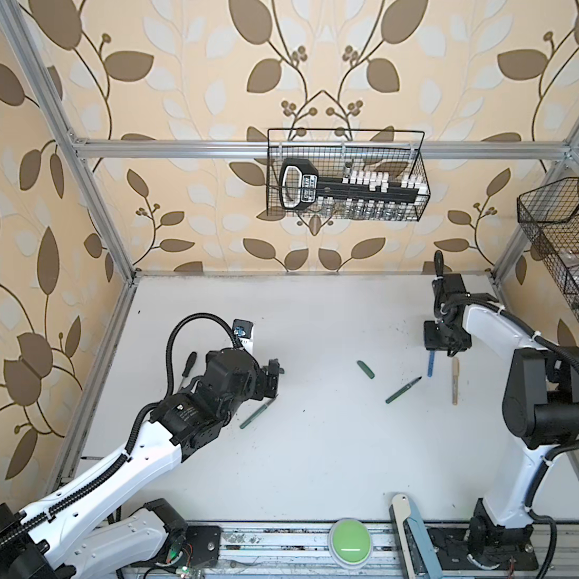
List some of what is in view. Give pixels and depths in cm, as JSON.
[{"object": "black bit set case", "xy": [354, 194], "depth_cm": 84.6}, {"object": "grey teal tool holder", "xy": [417, 556], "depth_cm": 71.8}, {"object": "black handled screwdriver", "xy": [186, 370], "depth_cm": 99.8}, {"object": "green round button", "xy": [350, 546], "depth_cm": 73.3}]
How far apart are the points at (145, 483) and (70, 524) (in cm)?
9.4
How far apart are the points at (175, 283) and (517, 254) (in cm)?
105.2
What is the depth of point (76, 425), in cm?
96.5
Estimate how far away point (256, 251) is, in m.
1.201
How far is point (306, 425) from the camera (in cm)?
91.9
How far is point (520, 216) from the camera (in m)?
0.893
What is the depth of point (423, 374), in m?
0.992
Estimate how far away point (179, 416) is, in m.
0.545
